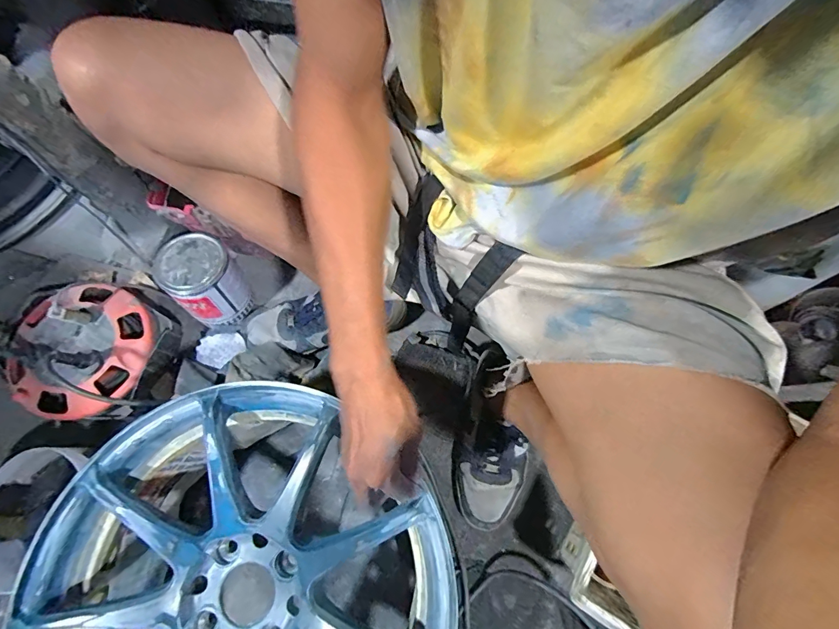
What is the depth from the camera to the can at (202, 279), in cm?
63.3
